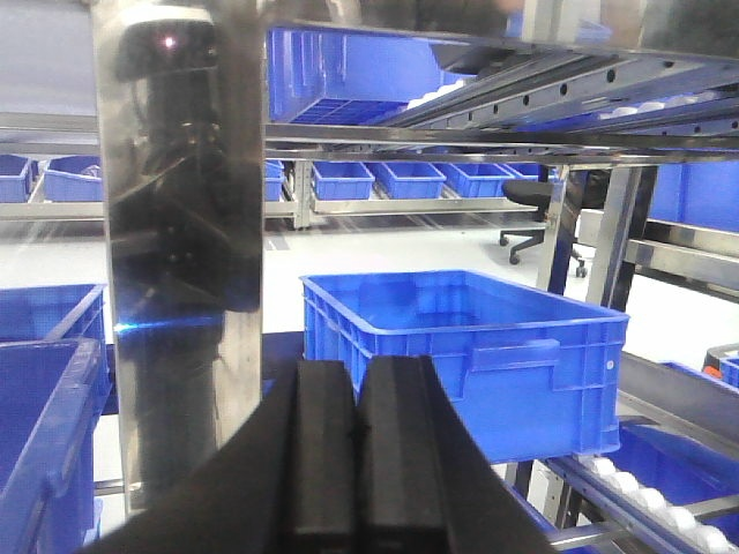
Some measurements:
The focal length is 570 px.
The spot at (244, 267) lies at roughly 6.1 inches from the camera.
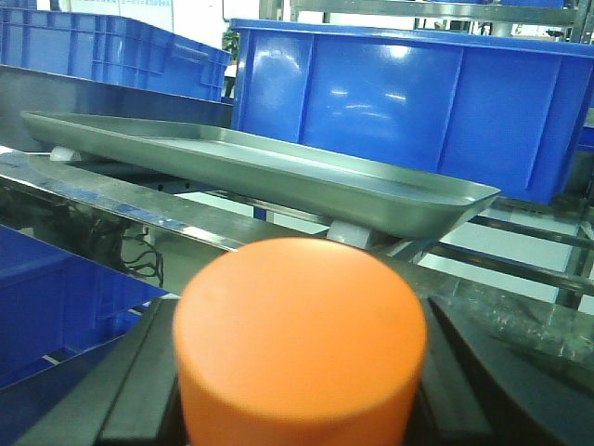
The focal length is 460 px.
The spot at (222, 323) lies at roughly 2.9 inches from the camera.
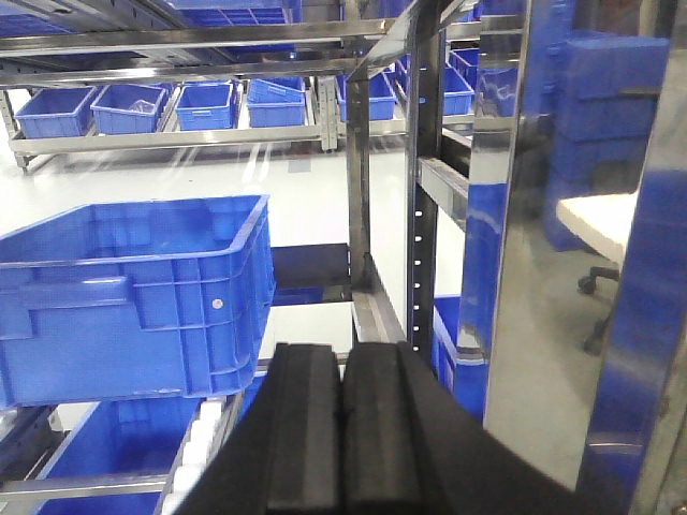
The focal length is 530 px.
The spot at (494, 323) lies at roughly 8.6 inches from the camera.
